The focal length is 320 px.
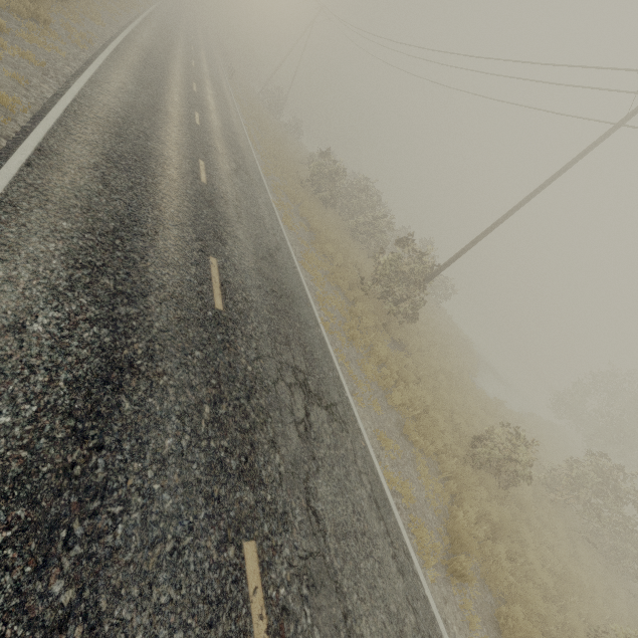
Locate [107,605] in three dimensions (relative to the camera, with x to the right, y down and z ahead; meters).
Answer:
(-1.83, 2.47, 2.78)

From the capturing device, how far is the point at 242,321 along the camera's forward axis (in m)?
6.83

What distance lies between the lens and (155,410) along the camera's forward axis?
4.21 meters

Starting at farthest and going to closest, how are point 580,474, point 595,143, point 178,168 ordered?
point 580,474
point 595,143
point 178,168

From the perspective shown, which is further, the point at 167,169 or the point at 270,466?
the point at 167,169

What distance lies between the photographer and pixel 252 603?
3529 mm

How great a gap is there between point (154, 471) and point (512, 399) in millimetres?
30539

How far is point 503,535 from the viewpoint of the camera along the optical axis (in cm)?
901

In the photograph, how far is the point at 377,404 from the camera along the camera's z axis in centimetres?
923

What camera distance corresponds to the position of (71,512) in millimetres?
3022

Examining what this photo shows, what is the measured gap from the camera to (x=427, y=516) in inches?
289

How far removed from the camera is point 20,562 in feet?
8.61

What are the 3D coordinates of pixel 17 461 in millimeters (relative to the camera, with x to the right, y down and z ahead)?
(-2818, 1334, 3013)

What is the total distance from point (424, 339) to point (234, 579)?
15261mm

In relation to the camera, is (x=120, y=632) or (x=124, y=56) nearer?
(x=120, y=632)

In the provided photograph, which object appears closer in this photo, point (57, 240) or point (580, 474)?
point (57, 240)

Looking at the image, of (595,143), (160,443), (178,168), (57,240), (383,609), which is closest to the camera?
(160,443)

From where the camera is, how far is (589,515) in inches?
508

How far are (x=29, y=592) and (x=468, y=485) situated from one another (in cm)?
955

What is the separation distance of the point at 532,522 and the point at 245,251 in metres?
13.5

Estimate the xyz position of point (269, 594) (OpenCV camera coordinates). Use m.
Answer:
(-0.57, 3.17, 3.71)

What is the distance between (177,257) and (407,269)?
33.6ft

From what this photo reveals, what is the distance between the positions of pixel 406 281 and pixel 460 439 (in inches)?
293
